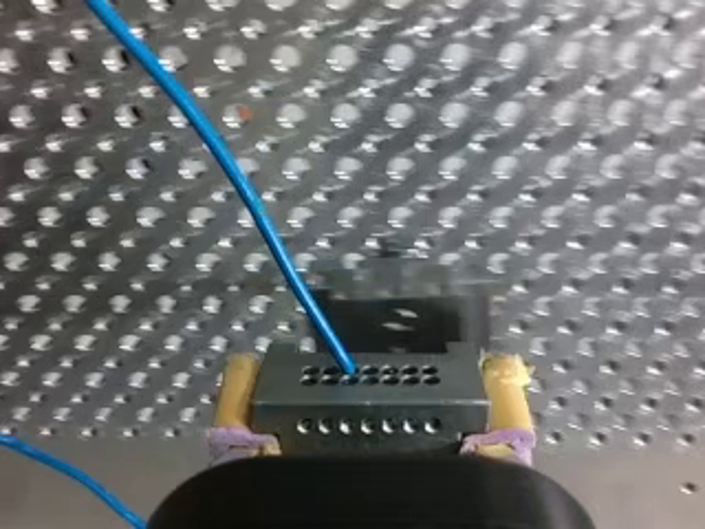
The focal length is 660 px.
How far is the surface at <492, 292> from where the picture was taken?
273 mm
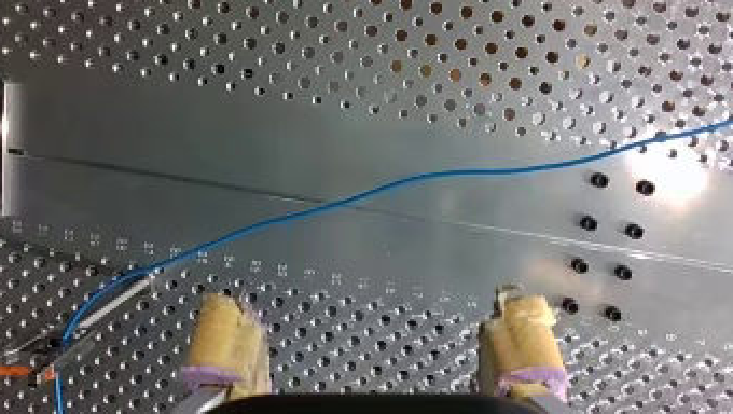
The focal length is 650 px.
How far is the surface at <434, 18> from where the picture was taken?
430 mm
